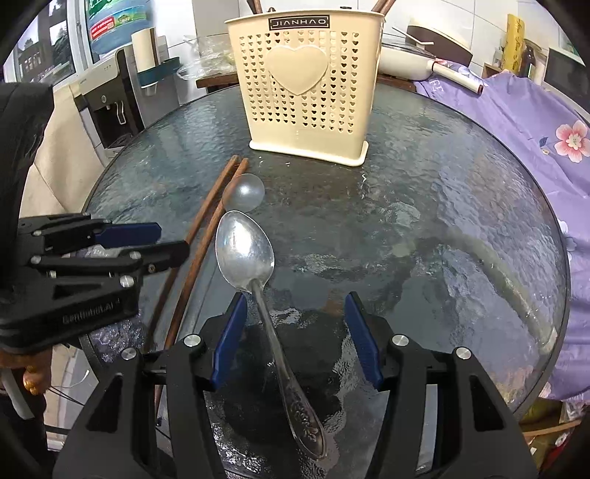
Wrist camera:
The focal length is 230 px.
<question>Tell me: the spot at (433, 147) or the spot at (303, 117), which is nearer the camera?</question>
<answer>the spot at (303, 117)</answer>
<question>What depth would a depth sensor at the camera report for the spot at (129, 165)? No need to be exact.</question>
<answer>roughly 11 in</answer>
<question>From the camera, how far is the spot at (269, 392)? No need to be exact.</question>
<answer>roughly 4 in</answer>
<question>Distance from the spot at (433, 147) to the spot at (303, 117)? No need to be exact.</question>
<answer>roughly 8 in</answer>
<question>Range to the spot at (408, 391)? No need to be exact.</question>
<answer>roughly 2 in</answer>
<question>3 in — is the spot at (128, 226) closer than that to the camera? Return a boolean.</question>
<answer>false</answer>
